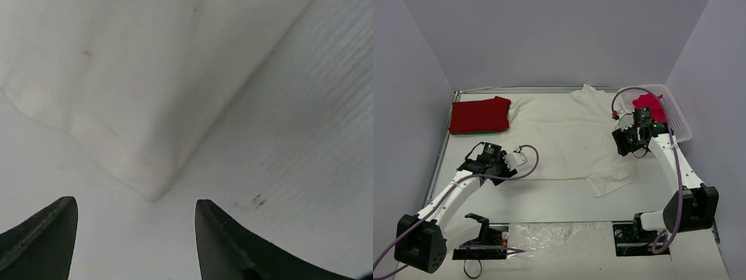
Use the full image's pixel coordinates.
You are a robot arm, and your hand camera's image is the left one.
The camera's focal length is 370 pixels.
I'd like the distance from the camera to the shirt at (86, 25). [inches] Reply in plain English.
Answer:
Seen from the camera, the shirt at (86, 25) lies at a depth of 7.3 in.
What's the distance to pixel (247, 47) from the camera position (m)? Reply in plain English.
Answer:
Pixel (247, 47) is at a depth of 0.172 m.
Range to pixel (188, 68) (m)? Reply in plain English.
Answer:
From the viewpoint of this photo, pixel (188, 68) is 0.183 m away.
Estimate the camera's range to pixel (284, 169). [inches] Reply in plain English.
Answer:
Pixel (284, 169) appears at a camera distance of 7.5 in.
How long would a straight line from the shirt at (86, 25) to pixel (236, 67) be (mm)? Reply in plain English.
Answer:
Between the shirt at (86, 25) and pixel (236, 67), the distance is 78 mm.
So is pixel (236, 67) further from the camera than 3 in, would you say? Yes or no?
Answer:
Yes.
